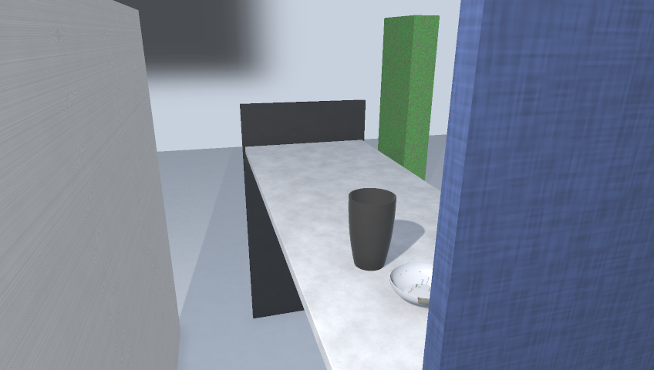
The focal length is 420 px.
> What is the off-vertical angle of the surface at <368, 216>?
1°
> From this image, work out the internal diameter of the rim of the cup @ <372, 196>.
9.0 cm
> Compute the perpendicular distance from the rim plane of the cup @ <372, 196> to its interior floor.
14.6 cm
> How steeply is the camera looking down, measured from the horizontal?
20°
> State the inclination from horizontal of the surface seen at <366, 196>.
89°
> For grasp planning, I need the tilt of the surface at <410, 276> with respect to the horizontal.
36°
